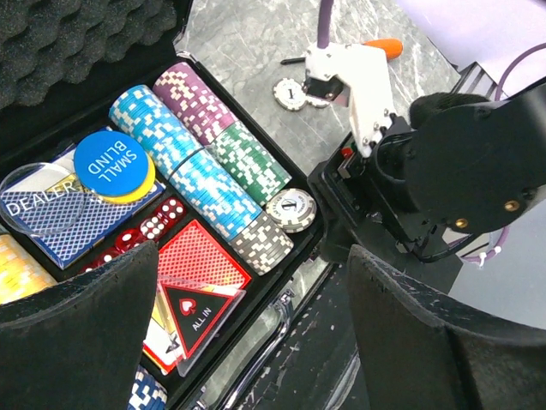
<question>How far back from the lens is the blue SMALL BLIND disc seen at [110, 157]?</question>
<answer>The camera is separated from the blue SMALL BLIND disc seen at [110, 157] by 26.4 centimetres.</answer>
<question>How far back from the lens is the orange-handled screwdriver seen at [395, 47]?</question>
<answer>The camera is separated from the orange-handled screwdriver seen at [395, 47] by 49.2 centimetres.</answer>
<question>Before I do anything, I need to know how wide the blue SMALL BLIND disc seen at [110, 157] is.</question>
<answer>The real width of the blue SMALL BLIND disc seen at [110, 157] is roughly 4.9 centimetres.</answer>
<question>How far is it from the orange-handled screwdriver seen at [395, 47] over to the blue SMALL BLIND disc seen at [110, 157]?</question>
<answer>distance from the orange-handled screwdriver seen at [395, 47] to the blue SMALL BLIND disc seen at [110, 157] is roughly 40.5 centimetres</answer>
